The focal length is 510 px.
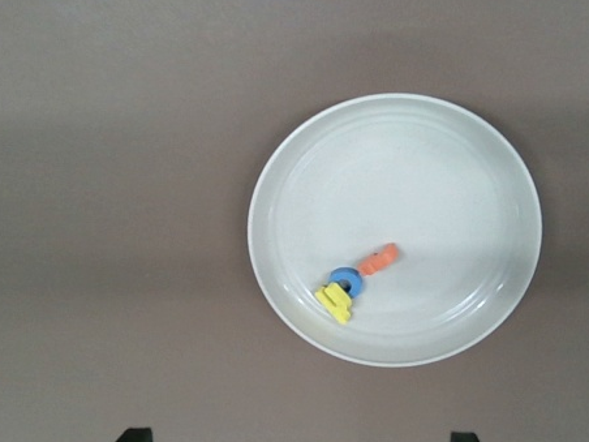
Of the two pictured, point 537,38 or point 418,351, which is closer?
point 537,38

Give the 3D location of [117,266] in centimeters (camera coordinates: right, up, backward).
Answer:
(-13.9, -3.7, -41.2)

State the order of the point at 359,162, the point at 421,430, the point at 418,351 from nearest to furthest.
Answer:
the point at 359,162
the point at 418,351
the point at 421,430

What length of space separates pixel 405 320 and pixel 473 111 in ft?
0.520

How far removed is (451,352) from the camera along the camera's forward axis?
1.177 feet

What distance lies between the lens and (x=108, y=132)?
0.376m

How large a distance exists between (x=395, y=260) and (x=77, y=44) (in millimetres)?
263

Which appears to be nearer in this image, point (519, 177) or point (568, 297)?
point (519, 177)

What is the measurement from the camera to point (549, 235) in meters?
0.341

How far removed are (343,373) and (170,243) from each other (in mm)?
174

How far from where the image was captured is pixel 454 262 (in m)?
0.356

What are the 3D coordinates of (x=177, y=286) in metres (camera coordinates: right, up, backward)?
(-0.092, -0.052, -0.408)

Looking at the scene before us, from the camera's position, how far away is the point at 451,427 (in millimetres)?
405

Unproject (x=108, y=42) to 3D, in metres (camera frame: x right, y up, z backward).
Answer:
(-0.123, 0.118, -0.356)

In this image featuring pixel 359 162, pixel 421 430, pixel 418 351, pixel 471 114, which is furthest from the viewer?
pixel 421 430

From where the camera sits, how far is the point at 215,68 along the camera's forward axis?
0.348 meters

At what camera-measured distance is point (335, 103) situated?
341mm

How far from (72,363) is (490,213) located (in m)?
0.373

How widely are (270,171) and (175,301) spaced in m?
0.148

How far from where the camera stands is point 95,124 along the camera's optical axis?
37.6 cm

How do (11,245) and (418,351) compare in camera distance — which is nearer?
(418,351)

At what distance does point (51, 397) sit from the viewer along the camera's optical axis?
0.469m

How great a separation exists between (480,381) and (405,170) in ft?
0.606
